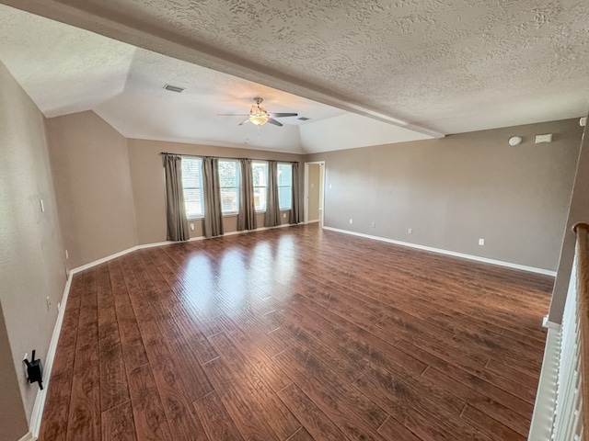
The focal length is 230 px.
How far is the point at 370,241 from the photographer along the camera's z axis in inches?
232

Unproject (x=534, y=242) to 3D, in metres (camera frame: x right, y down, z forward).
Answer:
(3.95, 0.36, 3.84)

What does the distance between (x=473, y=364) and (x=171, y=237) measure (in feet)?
18.6

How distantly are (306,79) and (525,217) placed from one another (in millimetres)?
4340

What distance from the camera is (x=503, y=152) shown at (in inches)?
158

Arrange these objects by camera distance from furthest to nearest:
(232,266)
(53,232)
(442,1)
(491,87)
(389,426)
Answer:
1. (232,266)
2. (53,232)
3. (491,87)
4. (389,426)
5. (442,1)

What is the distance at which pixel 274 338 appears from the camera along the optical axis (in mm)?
2176

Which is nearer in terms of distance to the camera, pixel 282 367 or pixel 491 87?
pixel 282 367

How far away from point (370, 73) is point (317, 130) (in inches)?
165

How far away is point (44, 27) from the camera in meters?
1.33

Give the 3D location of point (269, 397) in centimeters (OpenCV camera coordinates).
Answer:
(-17, 120, 158)

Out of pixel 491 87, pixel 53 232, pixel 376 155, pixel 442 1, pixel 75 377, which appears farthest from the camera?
pixel 376 155

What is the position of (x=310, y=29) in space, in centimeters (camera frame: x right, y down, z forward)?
(10, -115, 140)

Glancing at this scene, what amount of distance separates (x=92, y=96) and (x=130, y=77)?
508mm

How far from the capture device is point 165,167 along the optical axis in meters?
5.20

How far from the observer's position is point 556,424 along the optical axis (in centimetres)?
111

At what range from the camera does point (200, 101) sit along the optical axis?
3943mm

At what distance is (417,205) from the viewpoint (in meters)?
5.21

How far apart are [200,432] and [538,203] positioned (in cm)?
529

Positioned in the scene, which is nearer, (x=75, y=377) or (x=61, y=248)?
(x=75, y=377)

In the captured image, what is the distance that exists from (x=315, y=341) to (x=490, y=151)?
4.52 metres

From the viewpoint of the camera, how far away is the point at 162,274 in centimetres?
368
